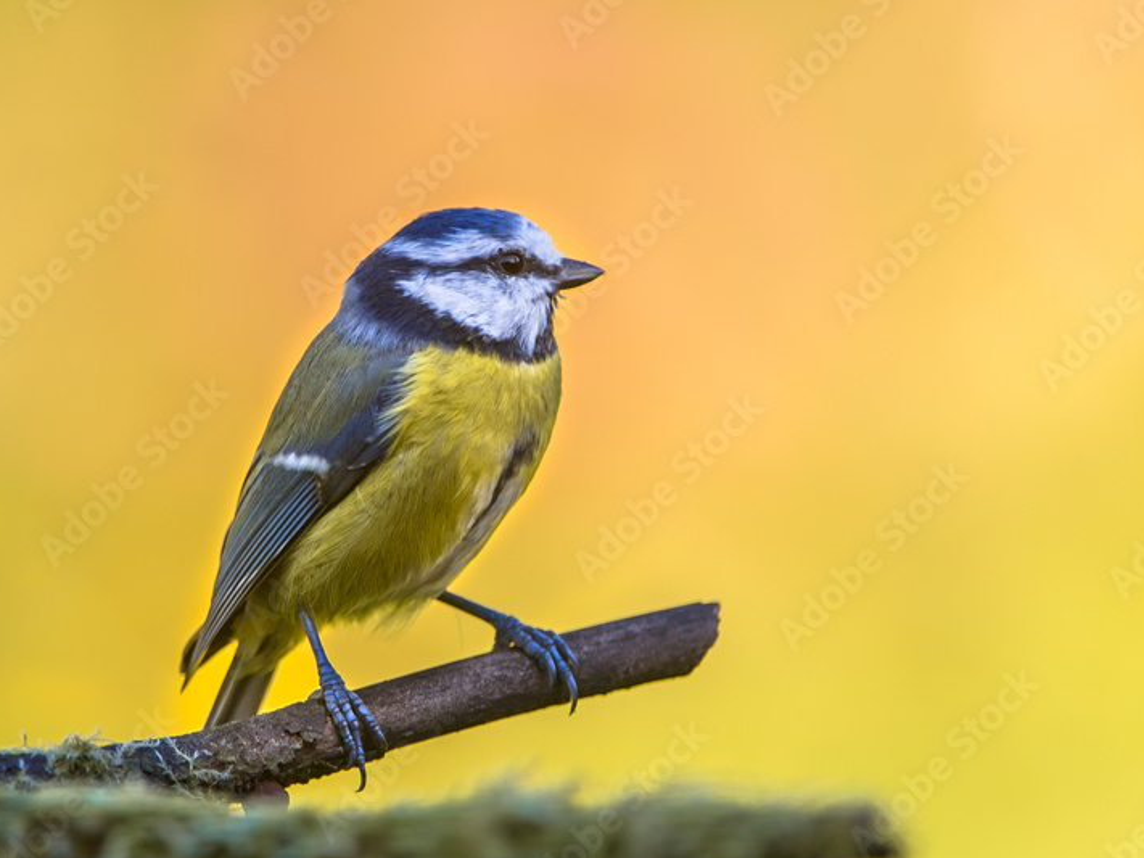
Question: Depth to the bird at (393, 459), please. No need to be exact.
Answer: about 0.30m

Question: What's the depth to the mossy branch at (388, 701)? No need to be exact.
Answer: about 0.27m

